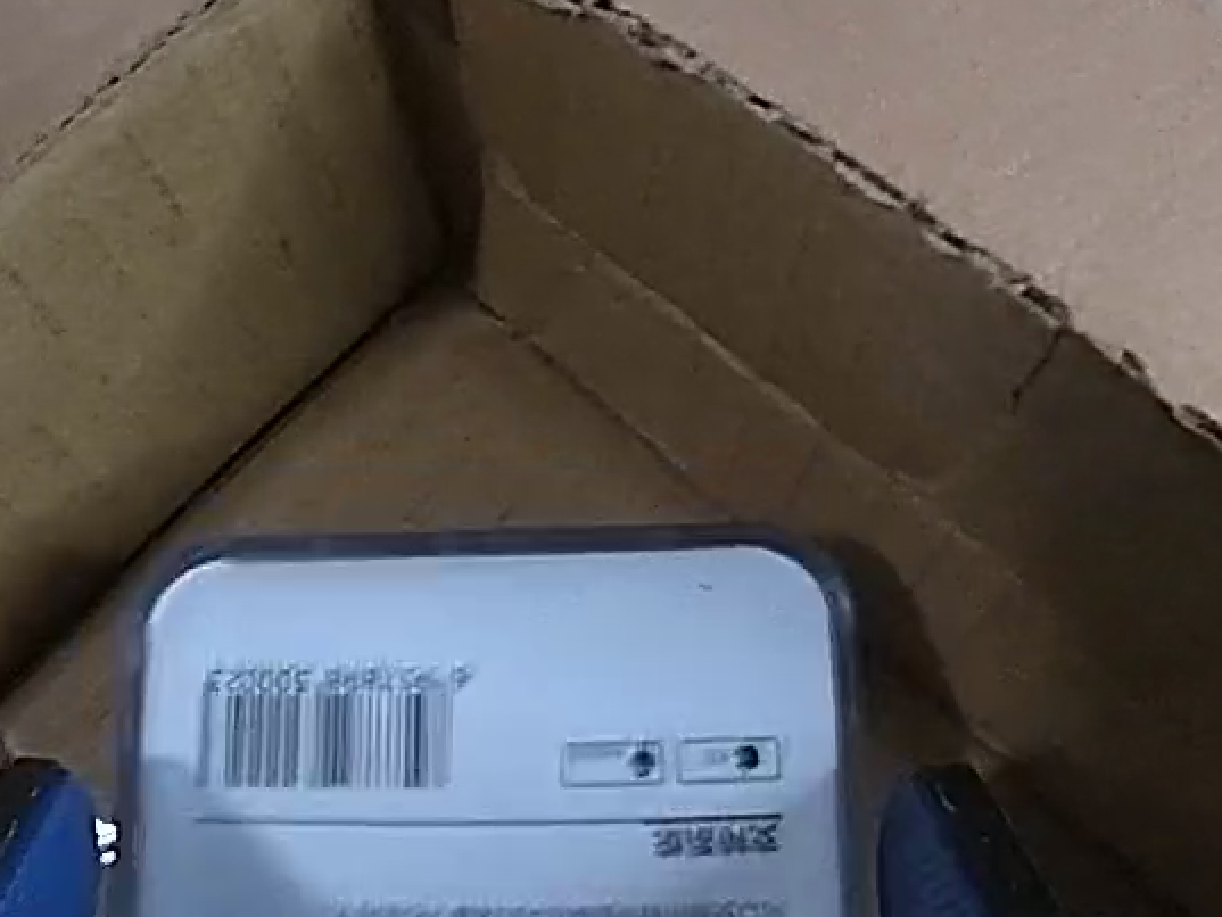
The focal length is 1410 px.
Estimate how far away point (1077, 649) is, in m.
0.13
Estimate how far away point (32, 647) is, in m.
0.16
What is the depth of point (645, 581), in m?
0.13
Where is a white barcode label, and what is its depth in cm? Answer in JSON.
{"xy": [267, 724], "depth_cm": 12.7}
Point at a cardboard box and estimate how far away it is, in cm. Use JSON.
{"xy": [406, 242], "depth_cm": 16.4}
